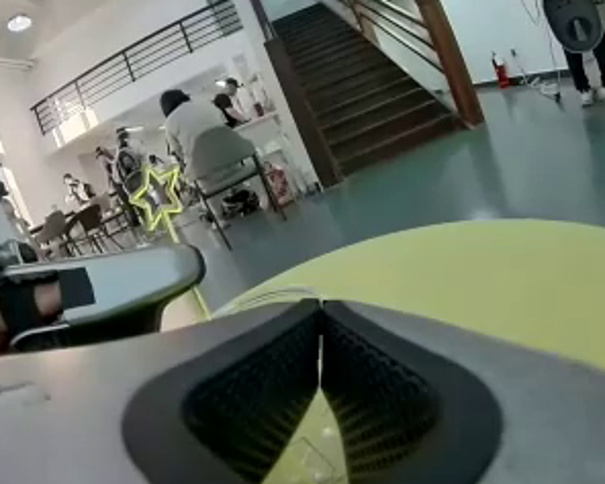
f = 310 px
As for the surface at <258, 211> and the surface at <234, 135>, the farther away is the surface at <258, 211>.
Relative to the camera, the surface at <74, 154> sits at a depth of 6.68 m.
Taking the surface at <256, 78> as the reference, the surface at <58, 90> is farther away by 3.15 m.
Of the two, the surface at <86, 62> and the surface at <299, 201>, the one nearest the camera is the surface at <299, 201>.
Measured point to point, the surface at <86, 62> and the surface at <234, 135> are 6.39 m apart.
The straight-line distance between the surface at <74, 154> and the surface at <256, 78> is 6.95 m.
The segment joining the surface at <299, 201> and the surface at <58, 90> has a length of 6.93 m.
